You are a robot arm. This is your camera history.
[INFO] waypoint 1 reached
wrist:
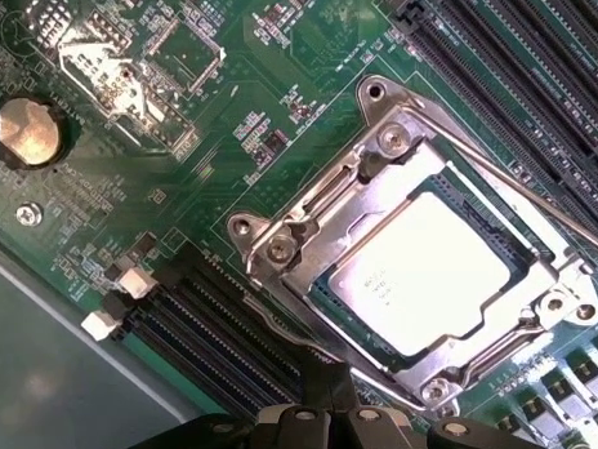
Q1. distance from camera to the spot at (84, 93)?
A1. ~148 millimeters

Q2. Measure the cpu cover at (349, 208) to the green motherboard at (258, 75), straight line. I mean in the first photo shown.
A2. ~45 millimeters

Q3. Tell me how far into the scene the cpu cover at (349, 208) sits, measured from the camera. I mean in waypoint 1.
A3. ~146 millimeters

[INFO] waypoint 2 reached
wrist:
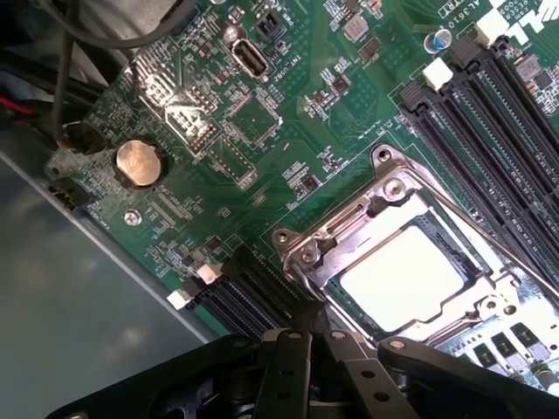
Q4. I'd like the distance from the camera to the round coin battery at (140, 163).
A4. ~145 millimeters

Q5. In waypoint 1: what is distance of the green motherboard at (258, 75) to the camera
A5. ~143 millimeters

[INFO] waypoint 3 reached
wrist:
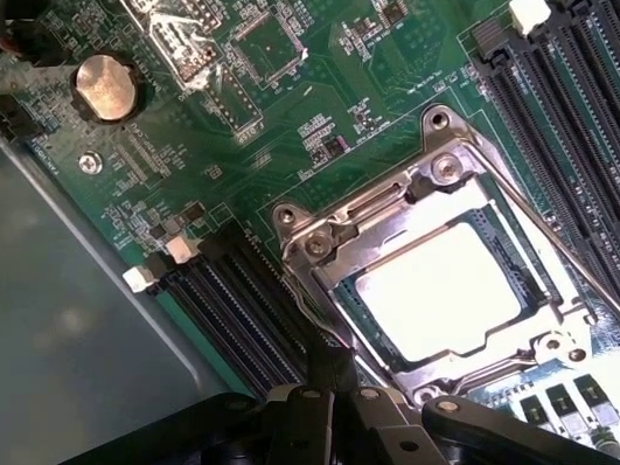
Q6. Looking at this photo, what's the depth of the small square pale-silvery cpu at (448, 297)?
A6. ~149 millimeters

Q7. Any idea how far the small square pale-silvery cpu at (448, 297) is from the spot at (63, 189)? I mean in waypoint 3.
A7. ~138 millimeters

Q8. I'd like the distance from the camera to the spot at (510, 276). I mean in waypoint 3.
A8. ~146 millimeters

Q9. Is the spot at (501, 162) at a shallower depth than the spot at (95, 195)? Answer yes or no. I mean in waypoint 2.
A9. Yes

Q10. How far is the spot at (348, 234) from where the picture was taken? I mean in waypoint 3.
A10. ~148 millimeters

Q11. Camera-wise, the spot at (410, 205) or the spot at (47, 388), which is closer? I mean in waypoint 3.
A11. The spot at (410, 205)

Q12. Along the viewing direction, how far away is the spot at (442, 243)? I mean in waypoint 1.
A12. ~146 millimeters

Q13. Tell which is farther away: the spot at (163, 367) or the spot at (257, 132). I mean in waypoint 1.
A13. The spot at (163, 367)

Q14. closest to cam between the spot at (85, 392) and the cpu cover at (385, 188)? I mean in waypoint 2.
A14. The cpu cover at (385, 188)

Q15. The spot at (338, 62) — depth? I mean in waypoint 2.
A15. ~129 millimeters

